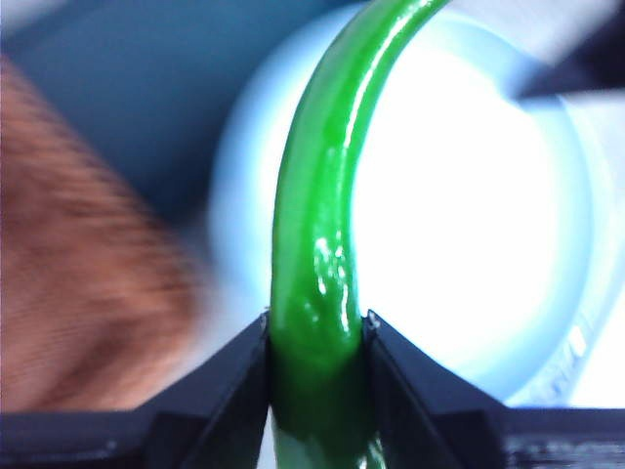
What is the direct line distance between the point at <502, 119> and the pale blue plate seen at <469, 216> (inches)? About 2.4 in
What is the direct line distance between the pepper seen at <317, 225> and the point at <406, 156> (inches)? About 5.9 in
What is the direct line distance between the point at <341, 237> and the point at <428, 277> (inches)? About 6.2 in
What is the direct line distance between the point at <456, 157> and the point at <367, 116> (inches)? About 5.8 in
